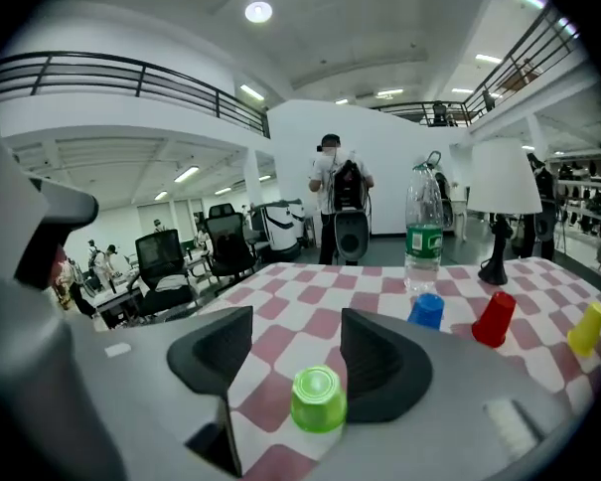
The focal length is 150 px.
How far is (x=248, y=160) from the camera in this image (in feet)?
8.465

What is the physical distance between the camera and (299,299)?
373mm

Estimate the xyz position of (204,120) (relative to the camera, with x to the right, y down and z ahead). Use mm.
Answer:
(-1416, -1773, 1611)

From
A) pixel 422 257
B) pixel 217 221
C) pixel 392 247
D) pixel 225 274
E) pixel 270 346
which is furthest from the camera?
pixel 392 247

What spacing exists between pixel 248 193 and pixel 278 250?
51.81 inches

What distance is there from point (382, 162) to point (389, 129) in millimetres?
653

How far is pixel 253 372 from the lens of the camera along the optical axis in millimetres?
190

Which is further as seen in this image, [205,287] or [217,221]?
[205,287]

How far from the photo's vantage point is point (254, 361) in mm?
211

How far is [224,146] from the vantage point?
221.7cm

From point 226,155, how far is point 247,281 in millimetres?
3659

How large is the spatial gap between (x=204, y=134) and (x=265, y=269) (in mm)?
2363

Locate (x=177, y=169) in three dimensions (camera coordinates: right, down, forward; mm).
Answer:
(-2879, -1658, 2696)

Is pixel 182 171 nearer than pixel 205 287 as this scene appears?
No

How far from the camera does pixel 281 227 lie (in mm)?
2346

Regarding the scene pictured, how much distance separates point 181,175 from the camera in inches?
105.75

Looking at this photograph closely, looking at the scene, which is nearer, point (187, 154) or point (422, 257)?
point (422, 257)

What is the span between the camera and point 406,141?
2.101 metres

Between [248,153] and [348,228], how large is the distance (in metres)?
2.452

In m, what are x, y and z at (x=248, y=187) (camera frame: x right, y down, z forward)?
(-0.999, -1.031, 2.719)

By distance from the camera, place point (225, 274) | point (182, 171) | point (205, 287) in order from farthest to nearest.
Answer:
point (182, 171) > point (205, 287) > point (225, 274)

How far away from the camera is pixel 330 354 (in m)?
0.212

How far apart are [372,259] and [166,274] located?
2.413 m
